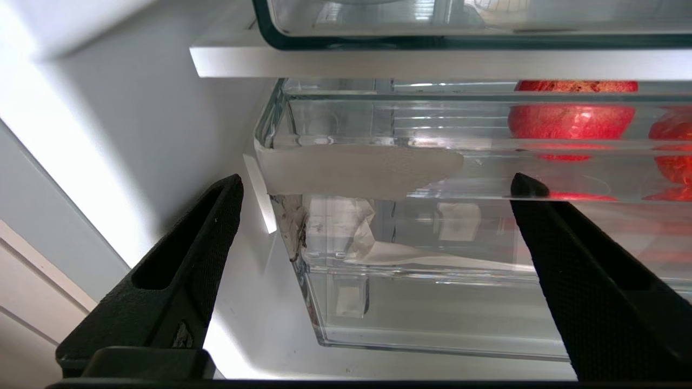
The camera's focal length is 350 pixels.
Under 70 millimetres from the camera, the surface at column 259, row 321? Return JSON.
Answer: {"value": false}
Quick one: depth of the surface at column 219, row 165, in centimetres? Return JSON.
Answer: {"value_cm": 11.4}
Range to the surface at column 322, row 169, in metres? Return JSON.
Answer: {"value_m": 0.103}
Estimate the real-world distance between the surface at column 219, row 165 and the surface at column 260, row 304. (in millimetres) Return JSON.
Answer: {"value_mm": 72}
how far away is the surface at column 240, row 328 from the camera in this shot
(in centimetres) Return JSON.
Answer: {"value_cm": 14.4}
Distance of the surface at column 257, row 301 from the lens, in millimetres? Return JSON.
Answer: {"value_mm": 153}
